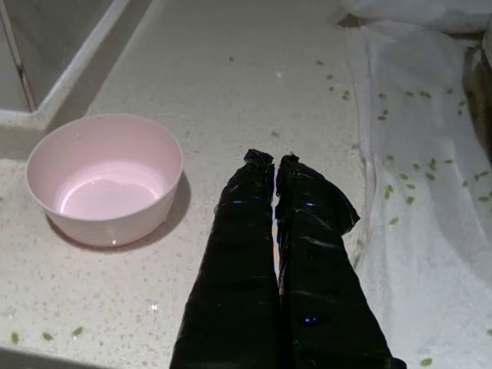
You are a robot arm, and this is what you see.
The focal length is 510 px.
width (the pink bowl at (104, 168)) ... 115 mm
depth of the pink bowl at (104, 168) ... 439 mm
